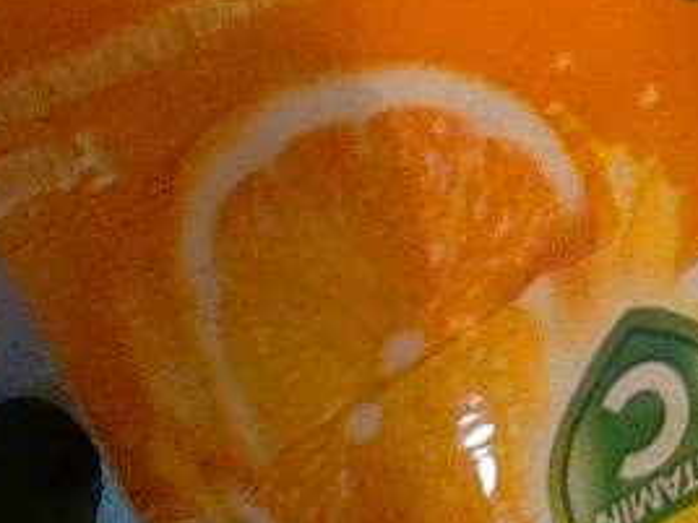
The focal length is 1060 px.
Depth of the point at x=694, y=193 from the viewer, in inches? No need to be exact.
3 in.
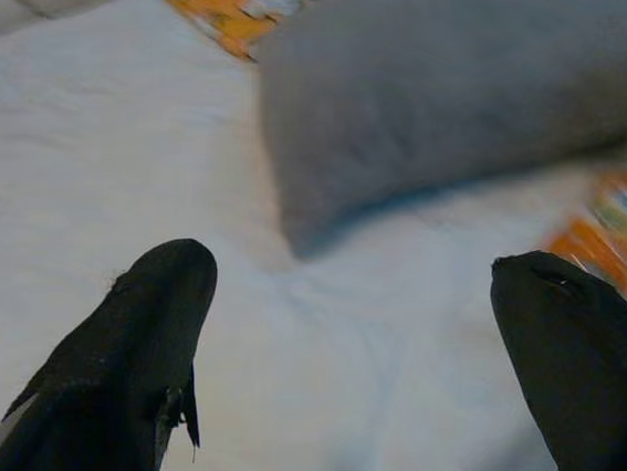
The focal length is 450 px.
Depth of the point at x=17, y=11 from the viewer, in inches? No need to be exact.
37 in.
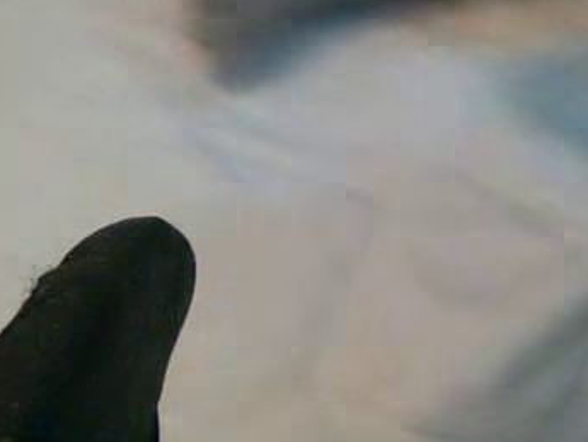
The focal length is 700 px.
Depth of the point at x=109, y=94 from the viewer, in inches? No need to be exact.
14 in.
